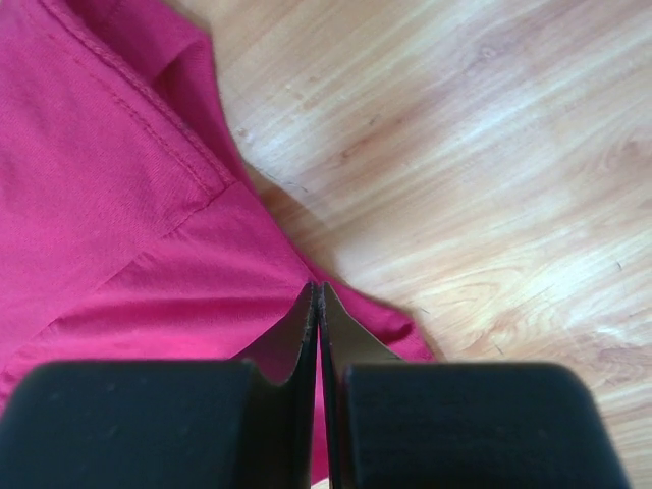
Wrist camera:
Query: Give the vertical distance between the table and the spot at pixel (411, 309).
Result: Relative to the table, the height of the spot at pixel (411, 309) is 0.0 cm.
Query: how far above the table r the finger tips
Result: The fingertips are 2.0 cm off the table.
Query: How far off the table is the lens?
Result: The camera is 13.5 cm above the table.
